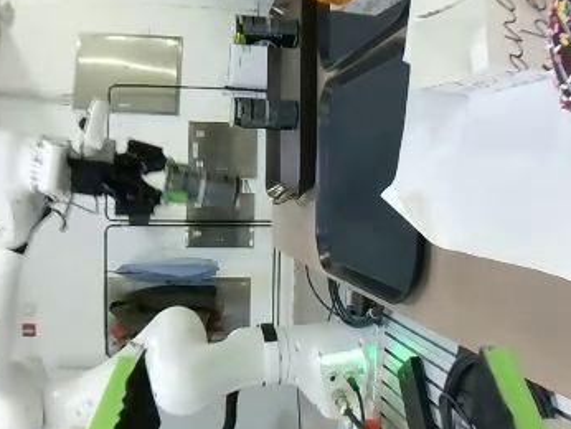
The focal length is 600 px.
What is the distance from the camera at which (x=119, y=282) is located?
138.84 inches

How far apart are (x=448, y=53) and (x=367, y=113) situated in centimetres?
27.8

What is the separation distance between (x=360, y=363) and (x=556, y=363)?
53.2 centimetres

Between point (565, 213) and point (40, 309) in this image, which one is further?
point (40, 309)

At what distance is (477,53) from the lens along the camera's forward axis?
0.328m

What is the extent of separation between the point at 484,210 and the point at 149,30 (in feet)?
11.509

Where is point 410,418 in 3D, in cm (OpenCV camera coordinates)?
(16.3, 26.7, 74.8)

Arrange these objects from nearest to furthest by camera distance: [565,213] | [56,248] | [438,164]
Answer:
1. [565,213]
2. [438,164]
3. [56,248]

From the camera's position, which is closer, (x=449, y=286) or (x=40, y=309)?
(x=449, y=286)

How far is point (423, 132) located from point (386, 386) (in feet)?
1.600

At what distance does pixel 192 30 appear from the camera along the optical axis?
3586 millimetres

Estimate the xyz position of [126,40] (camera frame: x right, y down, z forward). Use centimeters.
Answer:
(-98.7, -107.4, 353.4)

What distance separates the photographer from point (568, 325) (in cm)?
33.7

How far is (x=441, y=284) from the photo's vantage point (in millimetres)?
508

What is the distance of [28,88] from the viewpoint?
3478 mm

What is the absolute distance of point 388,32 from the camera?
0.595 meters

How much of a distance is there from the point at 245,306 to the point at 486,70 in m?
3.371

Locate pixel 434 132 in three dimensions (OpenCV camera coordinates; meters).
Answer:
(0.111, -0.060, 0.434)

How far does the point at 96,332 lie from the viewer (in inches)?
141.44

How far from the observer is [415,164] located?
45.5 cm

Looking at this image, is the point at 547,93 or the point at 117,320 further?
the point at 117,320

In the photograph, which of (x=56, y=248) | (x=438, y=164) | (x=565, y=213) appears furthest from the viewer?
(x=56, y=248)

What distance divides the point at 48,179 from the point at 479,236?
1.857 feet
